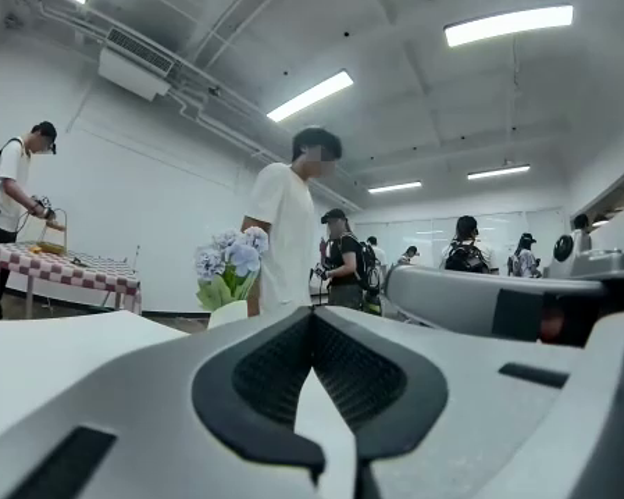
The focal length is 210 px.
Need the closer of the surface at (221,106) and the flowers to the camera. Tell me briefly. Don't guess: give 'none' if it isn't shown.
The flowers is nearer the lens.
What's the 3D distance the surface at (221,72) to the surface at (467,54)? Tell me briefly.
roughly 342 centimeters
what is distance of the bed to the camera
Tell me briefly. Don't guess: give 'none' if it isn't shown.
none
